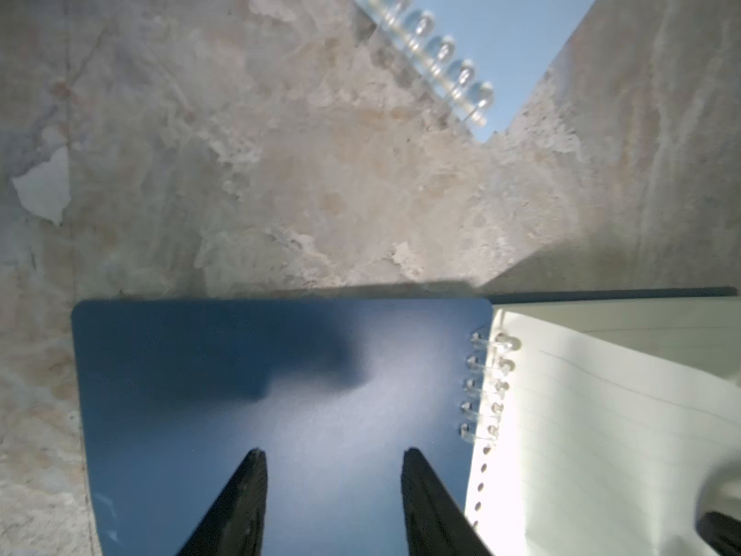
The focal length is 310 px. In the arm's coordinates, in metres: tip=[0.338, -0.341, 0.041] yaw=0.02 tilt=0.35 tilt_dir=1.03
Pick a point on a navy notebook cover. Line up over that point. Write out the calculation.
Navy notebook cover: pixel (325, 383)
Spot straight below the gripper: (319, 401)
Offset right in the picture ≈ 0.002 m
Offset up in the picture ≈ 0.007 m
Picture right, in the arm's axes = (cos(yaw), sin(yaw)) = (cos(0.02), sin(0.02)) = (1.000, 0.020)
Picture up, in the arm's axes = (-sin(yaw), cos(yaw)) = (-0.020, 1.000)
Move = offset right × picture right + offset up × picture up = 0.002 × (1.000, 0.020) + 0.007 × (-0.020, 1.000) = (0.002, 0.007) m
Target = tip + move = (0.338, -0.341) + (0.002, 0.007) = (0.340, -0.334) m
Distance to move = √(0.002² + 0.007²) = 0.007 m
Lined up already (within 0.02 m)? 0.007 < 0.02, so yes
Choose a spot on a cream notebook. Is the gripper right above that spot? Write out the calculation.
Cream notebook: pixel (615, 435)
Spot straight below the gripper: (319, 401)
Offset right in the picture ≈ 0.112 m
Offset up in the picture ≈ -0.010 m
Picture right, in the arm's axes = (cos(yaw), sin(yaw)) = (cos(0.02), sin(0.02)) = (1.000, 0.020)
Picture up, in the arm's axes = (-sin(yaw), cos(yaw)) = (-0.020, 1.000)
Move = offset right × picture right + offset up × picture up = 0.112 × (1.000, 0.020) + (-0.010) × (-0.020, 1.000) = (0.112, -0.008) m
Target = tip + move = (0.338, -0.341) + (0.112, -0.008) = (0.450, -0.349) m
Distance to move = √(0.112² + (-0.008)²) = 0.112 m
Lined up (within 0.02 m)? 0.112 ≥ 0.02, so no
